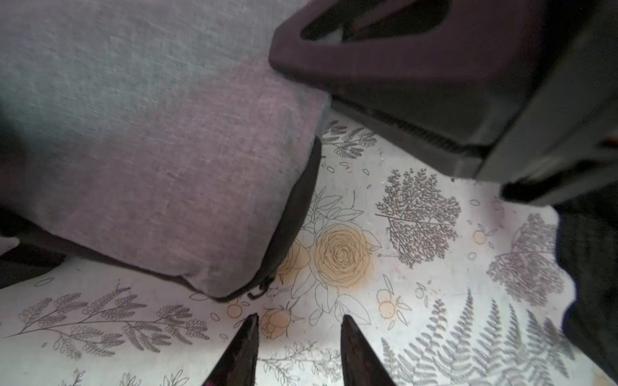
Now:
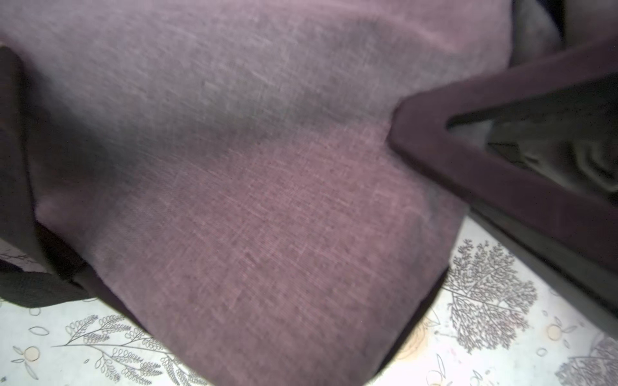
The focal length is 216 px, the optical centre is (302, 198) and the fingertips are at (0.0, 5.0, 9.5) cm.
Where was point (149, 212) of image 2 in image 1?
[81, 167]
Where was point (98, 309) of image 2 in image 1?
[51, 291]
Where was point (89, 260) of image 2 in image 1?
[31, 217]
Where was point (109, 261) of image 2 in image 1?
[51, 214]
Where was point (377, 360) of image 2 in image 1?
[267, 215]
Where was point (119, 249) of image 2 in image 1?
[59, 202]
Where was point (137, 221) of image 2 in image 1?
[71, 176]
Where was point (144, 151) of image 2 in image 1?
[65, 111]
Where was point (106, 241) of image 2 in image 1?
[44, 198]
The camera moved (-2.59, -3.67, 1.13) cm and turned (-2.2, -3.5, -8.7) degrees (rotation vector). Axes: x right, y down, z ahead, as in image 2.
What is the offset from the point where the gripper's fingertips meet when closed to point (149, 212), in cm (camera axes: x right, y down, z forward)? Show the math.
Match in image 1: (81, 167)
Lens distortion: small
Corrected for the turn = (81, 167) rotated by (2.2, 3.5, 8.7) degrees = (112, 130)
Shift in y = 130 - 212 = -82 px
Pixels from centre = 130 - 198 = -68 px
Depth = (focal length * move down - pixels from centre * move ahead) / shift = (216 * (-3.67) - (-68) * 1.13) / (-82) = (-792.72 - (-76.84)) / (-82) = -715.88 / (-82) = 8.7 cm
Right of the camera = (x - centre x) * depth / focal length = (149 - 302) * 8.7 / 216 = -6.2 cm
Down from the camera = (y - centre y) * depth / focal length = (212 - 198) * 8.7 / 216 = 0.6 cm
Offset = (right, down, depth) - fingertips = (-6.2, 0.6, 8.7) - (0.0, 5.0, 9.5) = (-6.2, -4.4, -0.8) cm
Between the fingers? no
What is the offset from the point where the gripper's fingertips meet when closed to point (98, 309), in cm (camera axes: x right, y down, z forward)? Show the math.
Match in image 1: (51, 291)
Lens distortion: small
Corrected for the turn = (51, 291) rotated by (2.2, 3.5, 8.7) degrees = (73, 241)
Shift in y = 241 - 309 = -68 px
Pixels from centre = 241 - 198 = 43 px
Depth = (focal length * move down - pixels from centre * move ahead) / shift = (216 * (-3.67) - 43 * 1.13) / (-68) = (-792.72 - 48.59) / (-68) = -841.31 / (-68) = 12.4 cm
Right of the camera ~ -11.8 cm
Down from the camera ~ 6.0 cm
Offset = (right, down, depth) - fingertips = (-11.8, 6.0, 12.4) - (0.0, 5.0, 9.5) = (-11.8, 1.0, 2.9) cm
Between the fingers? no
